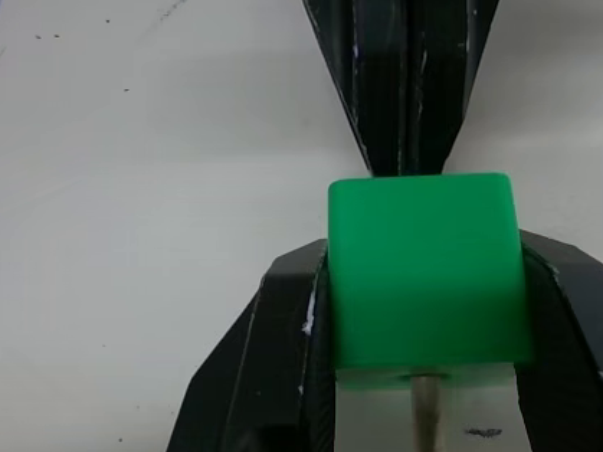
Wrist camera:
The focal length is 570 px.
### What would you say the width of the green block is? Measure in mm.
around 27 mm

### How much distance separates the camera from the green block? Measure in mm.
around 78 mm

